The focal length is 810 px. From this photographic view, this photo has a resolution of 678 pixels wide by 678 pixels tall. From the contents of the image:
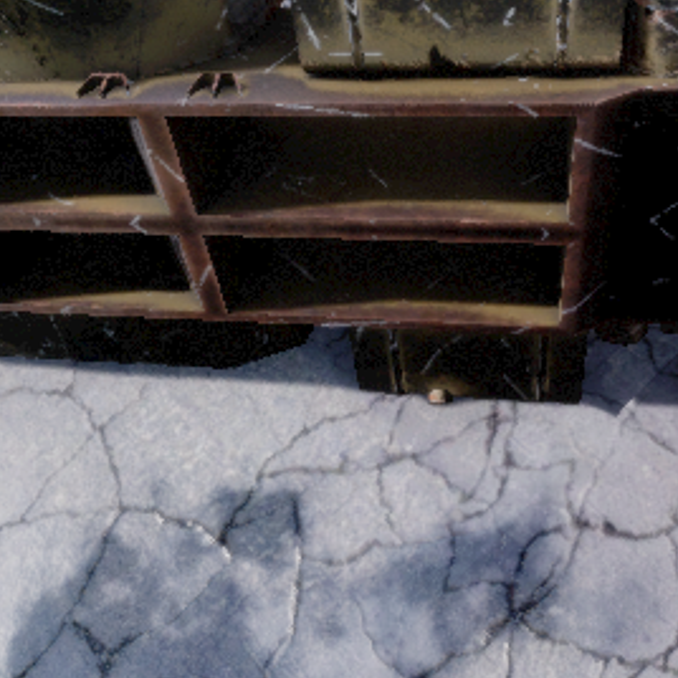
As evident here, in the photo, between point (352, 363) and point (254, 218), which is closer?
point (254, 218)

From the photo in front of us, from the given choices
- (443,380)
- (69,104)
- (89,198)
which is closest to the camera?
(69,104)

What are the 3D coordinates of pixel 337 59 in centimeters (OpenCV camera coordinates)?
(0, -124, 348)

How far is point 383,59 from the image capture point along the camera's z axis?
3.44 metres

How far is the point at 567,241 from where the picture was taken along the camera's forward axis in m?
3.74

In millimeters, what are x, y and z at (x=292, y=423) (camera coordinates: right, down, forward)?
(-282, 512, 5187)

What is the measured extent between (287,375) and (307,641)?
166 centimetres

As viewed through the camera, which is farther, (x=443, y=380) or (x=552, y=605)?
(x=443, y=380)

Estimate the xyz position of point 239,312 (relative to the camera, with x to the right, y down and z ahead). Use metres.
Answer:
(-0.55, -0.17, 4.58)

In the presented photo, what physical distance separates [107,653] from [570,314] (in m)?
3.09

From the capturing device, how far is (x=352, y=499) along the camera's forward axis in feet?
15.9

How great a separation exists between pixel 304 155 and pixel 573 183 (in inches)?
59.1

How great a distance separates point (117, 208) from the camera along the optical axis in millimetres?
4196

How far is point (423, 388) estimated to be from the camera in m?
5.07

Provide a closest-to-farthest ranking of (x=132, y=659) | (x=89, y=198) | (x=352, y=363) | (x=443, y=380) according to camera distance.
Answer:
(x=89, y=198), (x=132, y=659), (x=443, y=380), (x=352, y=363)

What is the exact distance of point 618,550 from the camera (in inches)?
174

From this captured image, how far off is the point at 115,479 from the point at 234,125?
2.31m

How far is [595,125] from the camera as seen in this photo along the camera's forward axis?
3.27m

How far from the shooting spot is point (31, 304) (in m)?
4.85

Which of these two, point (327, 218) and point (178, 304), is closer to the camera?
point (327, 218)

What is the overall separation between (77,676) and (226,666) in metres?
0.82

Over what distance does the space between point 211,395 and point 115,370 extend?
74 centimetres

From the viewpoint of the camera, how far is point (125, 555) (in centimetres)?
491
